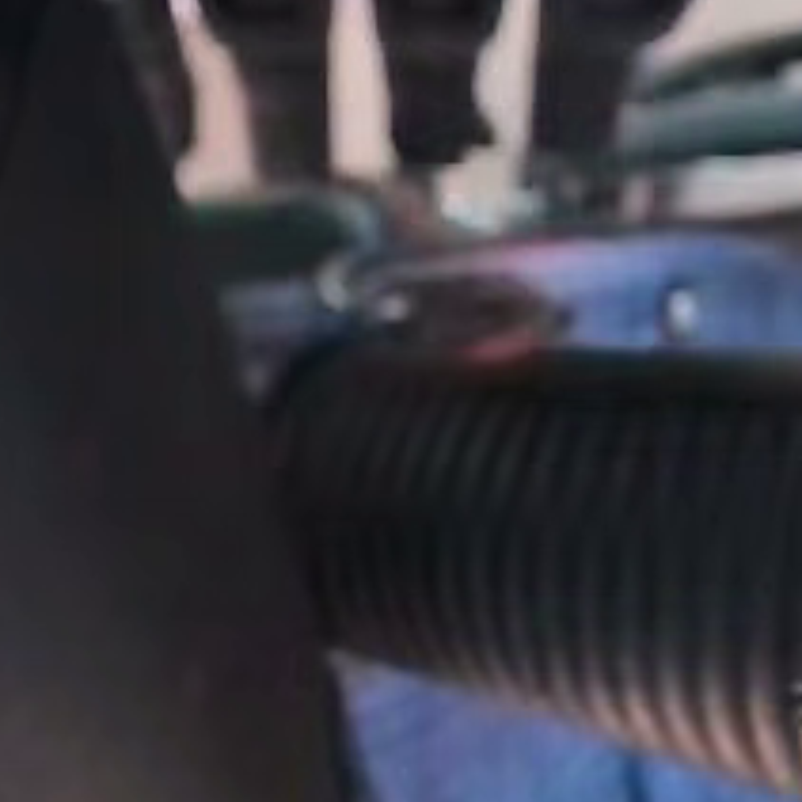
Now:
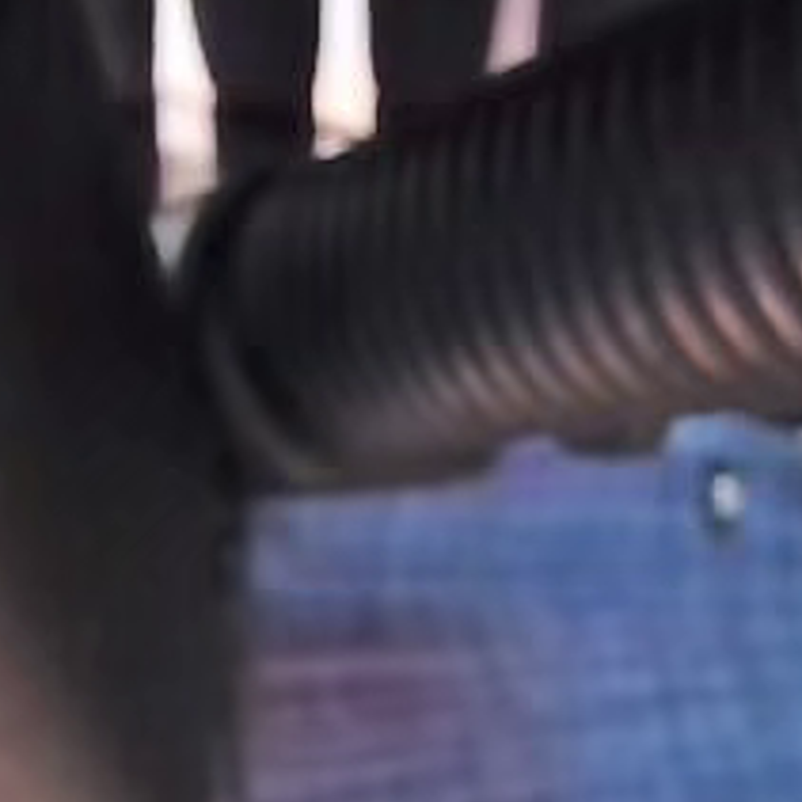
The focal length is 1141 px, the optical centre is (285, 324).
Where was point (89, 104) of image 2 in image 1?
on the gripper
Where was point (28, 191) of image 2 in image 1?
on the gripper
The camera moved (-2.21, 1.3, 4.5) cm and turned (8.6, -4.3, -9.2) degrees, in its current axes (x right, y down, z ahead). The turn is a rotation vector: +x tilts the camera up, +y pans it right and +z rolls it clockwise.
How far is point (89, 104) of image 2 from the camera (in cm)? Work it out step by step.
Same point in image 1: it moves with the camera, so can't triangulate
Depth ≈ 6.9 cm
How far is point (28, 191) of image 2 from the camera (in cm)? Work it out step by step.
Same point in image 1: it moves with the camera, so can't triangulate
Depth ≈ 6.3 cm
